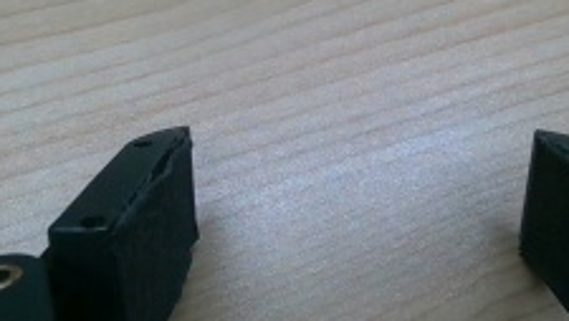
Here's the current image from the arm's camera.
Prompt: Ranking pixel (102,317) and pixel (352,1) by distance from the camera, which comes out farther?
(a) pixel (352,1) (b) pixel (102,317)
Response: a

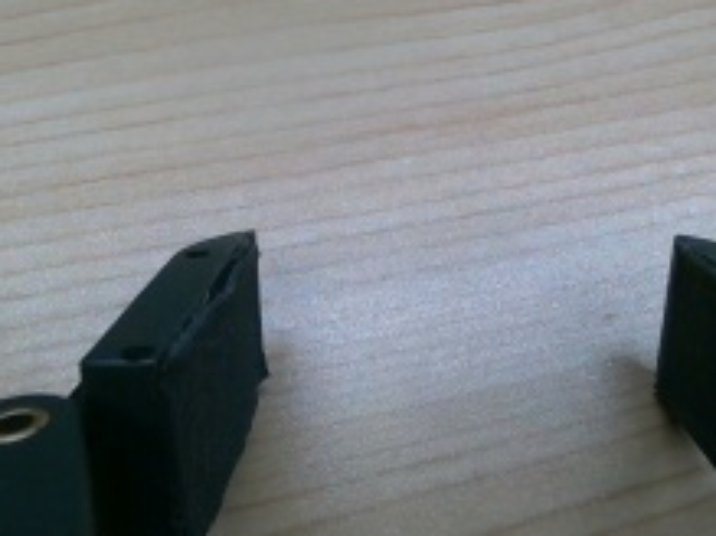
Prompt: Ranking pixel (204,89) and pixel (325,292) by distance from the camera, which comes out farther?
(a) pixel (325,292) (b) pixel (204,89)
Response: b

